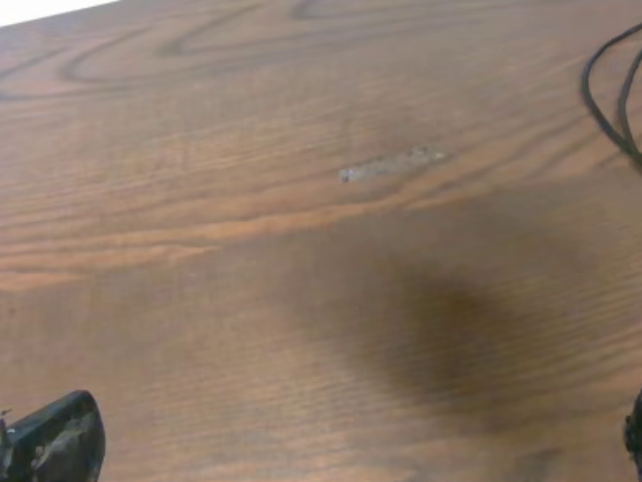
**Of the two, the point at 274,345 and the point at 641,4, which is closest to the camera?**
That's the point at 274,345.

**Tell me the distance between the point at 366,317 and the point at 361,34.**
Roughly 28.7 cm.

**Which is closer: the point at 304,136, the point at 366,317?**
The point at 366,317 is nearer.

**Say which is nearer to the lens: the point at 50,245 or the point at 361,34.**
The point at 50,245.

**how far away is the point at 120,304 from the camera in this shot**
Roughly 38.7 cm from the viewpoint.

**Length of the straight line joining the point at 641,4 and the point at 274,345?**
About 44.1 cm apart.

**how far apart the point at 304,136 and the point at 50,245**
I get 22.0 cm.

